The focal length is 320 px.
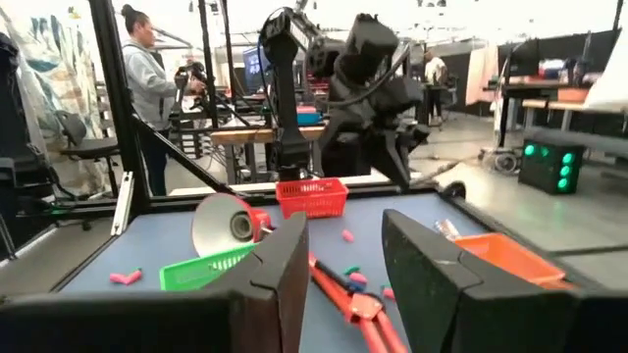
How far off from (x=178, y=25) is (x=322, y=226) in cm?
376.1

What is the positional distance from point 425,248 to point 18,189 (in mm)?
947

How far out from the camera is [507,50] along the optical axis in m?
3.608

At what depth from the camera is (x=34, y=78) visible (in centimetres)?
268.6

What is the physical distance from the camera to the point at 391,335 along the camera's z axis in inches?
12.63

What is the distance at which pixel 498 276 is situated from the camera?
0.064 m

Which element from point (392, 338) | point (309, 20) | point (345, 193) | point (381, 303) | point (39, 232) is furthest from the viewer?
point (39, 232)

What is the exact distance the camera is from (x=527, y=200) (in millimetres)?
3105

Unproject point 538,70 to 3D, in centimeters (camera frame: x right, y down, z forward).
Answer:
(255.7, -122.9, 358.8)

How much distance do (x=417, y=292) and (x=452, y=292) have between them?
1.7 cm

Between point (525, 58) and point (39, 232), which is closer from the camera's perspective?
point (39, 232)

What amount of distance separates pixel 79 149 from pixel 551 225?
405.9cm

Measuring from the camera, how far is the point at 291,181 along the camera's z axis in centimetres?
75.5

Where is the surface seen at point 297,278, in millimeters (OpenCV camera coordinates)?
(-4, 26, 84)

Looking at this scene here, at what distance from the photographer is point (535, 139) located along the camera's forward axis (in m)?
3.395

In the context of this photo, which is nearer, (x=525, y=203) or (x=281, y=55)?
(x=281, y=55)

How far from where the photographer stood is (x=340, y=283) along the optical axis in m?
0.403

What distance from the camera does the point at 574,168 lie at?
3.166 m

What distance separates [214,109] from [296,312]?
2388 mm

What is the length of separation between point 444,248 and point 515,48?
14.533 feet

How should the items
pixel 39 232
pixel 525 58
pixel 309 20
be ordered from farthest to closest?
pixel 525 58 > pixel 39 232 > pixel 309 20

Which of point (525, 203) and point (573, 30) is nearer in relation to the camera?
point (525, 203)

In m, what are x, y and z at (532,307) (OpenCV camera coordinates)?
(0.030, 0.018, 0.043)
